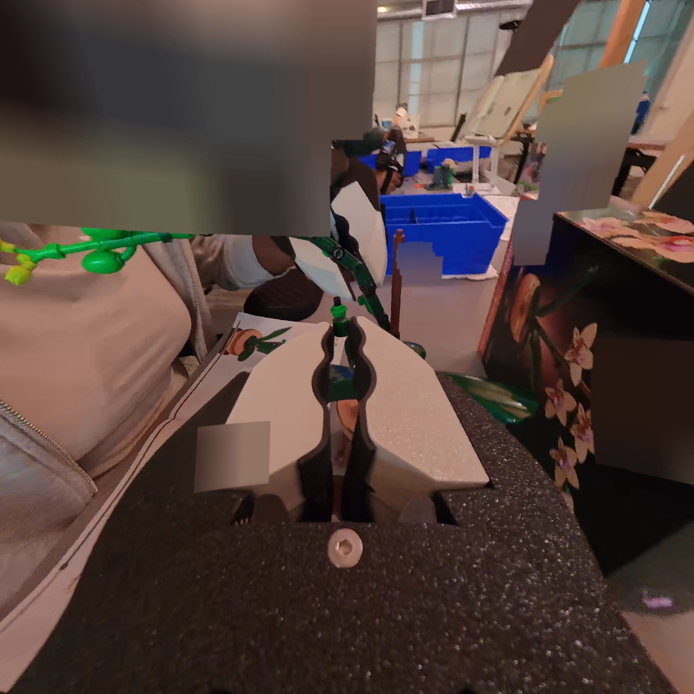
distance camera the blue bin at 450,232
1. 298mm
2. 511mm
3. 875mm
2.

Going by depth from the camera, is the spot at 674,209 the nearer one relative to the stem at 369,289?
1. Yes
2. No
2.

From the camera, how far is the spot at 88,552?
1. 137mm
2. 589mm
3. 362mm
4. 223mm
4.

Tell me the distance from the viewpoint to the spot at 414,184.
1. 2693mm
2. 1332mm
2.

